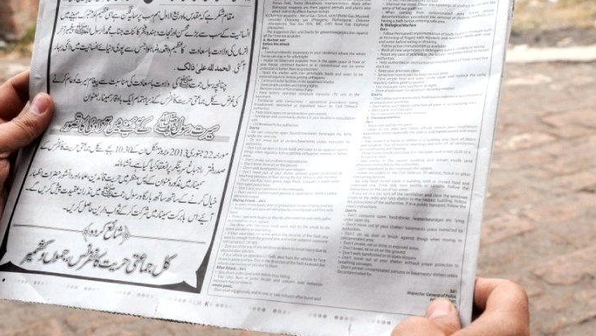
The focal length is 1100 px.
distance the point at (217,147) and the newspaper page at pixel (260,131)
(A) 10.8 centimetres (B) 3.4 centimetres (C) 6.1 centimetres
B
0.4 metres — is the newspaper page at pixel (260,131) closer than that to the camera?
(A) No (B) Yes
A
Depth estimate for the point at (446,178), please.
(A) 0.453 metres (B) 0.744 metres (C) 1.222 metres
B
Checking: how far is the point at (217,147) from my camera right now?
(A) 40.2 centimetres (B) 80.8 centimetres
B
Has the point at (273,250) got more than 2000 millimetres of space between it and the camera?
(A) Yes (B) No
B
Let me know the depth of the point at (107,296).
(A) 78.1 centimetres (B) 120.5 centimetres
A
